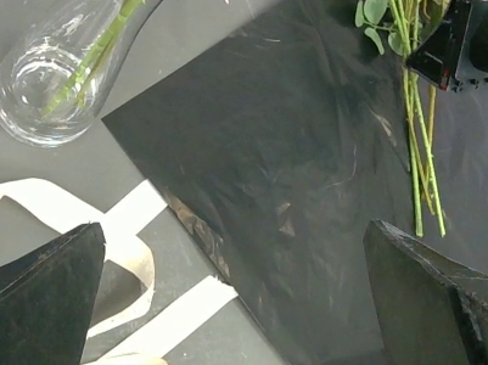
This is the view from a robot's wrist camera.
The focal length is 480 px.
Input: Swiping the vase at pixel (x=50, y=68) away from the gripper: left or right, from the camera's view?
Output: left
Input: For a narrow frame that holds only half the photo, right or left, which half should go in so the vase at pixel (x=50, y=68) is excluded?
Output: right
